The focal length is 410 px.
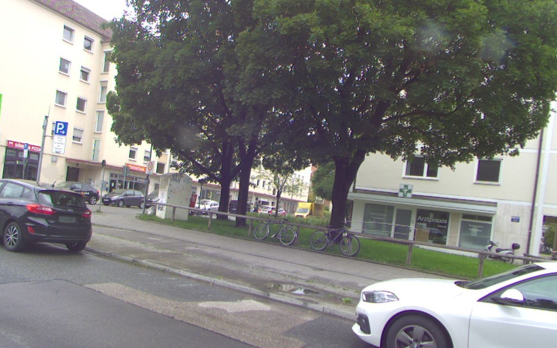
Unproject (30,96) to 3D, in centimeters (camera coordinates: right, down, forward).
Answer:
(-2026, -606, 3284)

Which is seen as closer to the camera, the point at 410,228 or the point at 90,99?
the point at 410,228

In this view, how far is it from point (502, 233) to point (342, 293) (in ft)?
66.7

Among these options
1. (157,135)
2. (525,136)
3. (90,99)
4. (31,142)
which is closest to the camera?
(525,136)

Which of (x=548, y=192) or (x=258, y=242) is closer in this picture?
(x=258, y=242)

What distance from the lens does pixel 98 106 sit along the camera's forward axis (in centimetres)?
3855

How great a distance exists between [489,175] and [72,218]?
947 inches

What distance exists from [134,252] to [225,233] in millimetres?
6207

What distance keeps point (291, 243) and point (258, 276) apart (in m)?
5.74

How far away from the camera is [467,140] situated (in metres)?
17.3

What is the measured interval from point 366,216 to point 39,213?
904 inches

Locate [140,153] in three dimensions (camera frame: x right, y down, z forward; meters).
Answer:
(-14.22, -2.04, 41.91)

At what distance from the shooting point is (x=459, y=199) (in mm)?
26074

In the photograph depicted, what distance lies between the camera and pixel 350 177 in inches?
613

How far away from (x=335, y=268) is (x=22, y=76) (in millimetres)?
32182

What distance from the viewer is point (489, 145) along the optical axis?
49.8 feet

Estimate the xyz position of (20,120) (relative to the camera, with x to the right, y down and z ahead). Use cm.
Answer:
(-2072, -415, 3217)

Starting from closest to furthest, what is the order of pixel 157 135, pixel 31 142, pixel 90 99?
pixel 157 135 → pixel 31 142 → pixel 90 99

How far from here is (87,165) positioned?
3813 centimetres

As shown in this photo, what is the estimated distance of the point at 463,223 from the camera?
25753 millimetres

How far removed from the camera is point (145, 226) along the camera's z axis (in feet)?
49.8

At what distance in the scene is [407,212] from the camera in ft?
89.2

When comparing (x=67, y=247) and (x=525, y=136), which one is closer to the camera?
(x=67, y=247)
